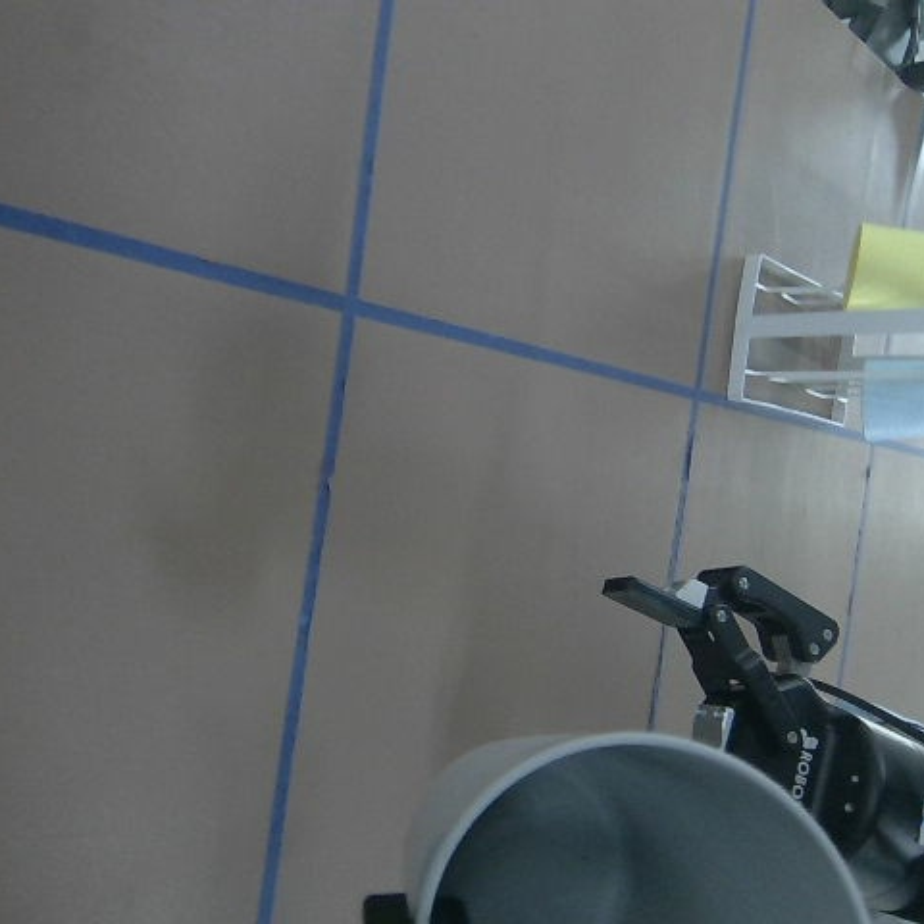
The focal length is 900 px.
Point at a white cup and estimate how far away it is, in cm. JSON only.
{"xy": [609, 828], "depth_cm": 23.6}
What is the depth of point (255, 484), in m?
0.486
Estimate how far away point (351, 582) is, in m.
0.537
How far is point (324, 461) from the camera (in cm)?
51.5
